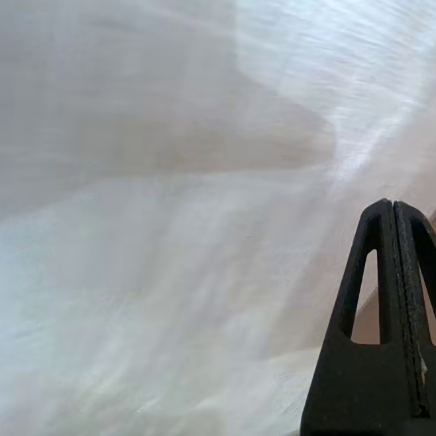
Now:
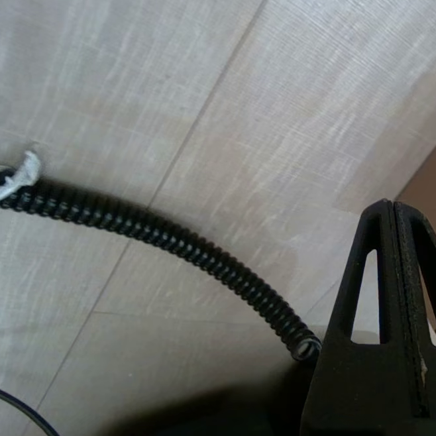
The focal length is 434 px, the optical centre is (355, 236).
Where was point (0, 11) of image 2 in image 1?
out of view
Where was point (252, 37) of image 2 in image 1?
out of view
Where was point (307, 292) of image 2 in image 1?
[232, 431]
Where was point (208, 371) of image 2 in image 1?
out of view
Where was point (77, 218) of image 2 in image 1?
out of view
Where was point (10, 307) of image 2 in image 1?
out of view
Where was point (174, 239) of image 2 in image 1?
out of view
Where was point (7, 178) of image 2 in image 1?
out of view
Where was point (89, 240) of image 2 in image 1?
out of view
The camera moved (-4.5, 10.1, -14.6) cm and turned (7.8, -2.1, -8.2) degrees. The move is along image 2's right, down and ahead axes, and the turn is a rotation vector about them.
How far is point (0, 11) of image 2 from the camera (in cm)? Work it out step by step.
Same point in image 1: out of view, so can't triangulate
Depth ≈ 18.5 cm
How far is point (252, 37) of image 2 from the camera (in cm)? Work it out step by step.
Same point in image 1: out of view, so can't triangulate
Depth ≈ 22.8 cm
